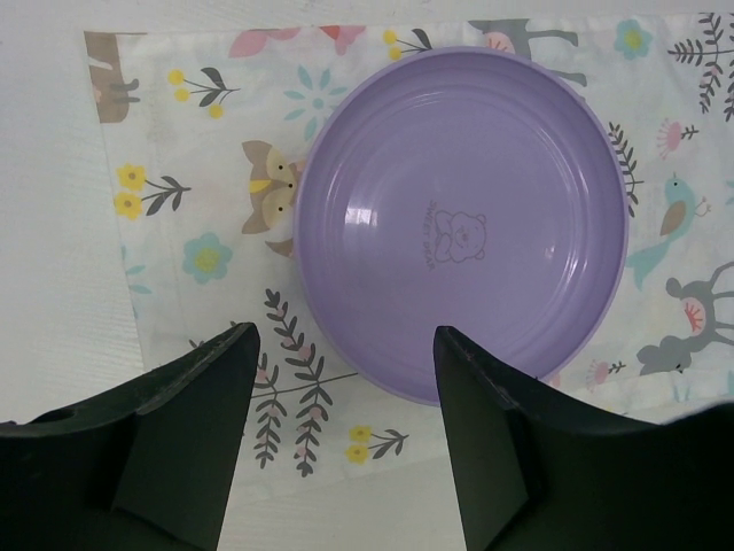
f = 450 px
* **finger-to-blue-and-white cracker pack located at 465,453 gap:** Not in this picture
